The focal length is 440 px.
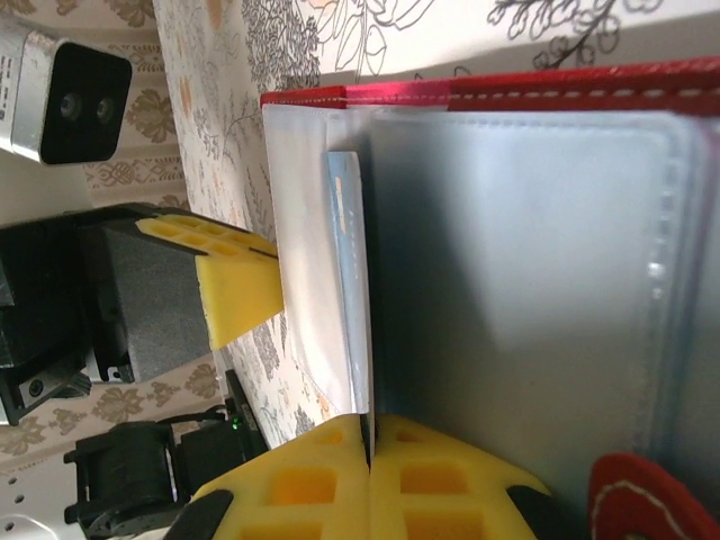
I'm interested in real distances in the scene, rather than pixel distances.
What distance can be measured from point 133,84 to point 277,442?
49.6 centimetres

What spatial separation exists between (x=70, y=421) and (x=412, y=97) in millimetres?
783

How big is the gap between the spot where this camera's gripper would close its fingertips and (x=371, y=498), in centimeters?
3.3

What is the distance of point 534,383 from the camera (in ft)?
0.209

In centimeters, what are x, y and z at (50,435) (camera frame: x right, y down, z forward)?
(-47.1, 25.0, 65.2)

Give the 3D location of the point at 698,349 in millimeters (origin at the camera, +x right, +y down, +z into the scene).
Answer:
(33, 8, 43)

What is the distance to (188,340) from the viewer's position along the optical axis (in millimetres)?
156

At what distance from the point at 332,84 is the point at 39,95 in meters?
0.101

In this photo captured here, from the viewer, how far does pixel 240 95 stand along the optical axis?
21.2 centimetres

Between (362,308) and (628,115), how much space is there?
0.056 meters

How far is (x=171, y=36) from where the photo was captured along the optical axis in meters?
0.403

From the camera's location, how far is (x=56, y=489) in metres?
0.341

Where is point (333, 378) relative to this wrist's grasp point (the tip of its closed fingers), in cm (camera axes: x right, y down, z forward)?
(-1.1, -0.1, 4.6)

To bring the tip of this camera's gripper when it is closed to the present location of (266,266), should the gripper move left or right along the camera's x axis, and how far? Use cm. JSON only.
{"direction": "left", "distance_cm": 3.7}

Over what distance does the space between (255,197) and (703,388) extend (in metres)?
0.206

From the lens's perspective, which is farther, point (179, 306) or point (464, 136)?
point (179, 306)

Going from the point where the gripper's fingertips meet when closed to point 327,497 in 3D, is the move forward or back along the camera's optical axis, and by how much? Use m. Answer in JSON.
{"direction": "back", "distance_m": 0.023}

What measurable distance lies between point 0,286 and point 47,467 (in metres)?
0.306

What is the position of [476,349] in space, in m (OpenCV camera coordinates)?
(0.019, 0.013, 0.074)

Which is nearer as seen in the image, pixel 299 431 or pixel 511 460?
pixel 511 460

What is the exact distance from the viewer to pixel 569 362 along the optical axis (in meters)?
0.058

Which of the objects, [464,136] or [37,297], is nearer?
[464,136]

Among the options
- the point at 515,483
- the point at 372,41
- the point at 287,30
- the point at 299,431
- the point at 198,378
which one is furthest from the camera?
the point at 198,378

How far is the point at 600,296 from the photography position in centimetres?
5.1

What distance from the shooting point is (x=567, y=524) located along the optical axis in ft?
0.176

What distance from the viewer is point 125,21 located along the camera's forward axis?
53.8 centimetres

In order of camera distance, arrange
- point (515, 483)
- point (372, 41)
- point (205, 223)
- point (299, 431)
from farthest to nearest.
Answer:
1. point (299, 431)
2. point (205, 223)
3. point (372, 41)
4. point (515, 483)
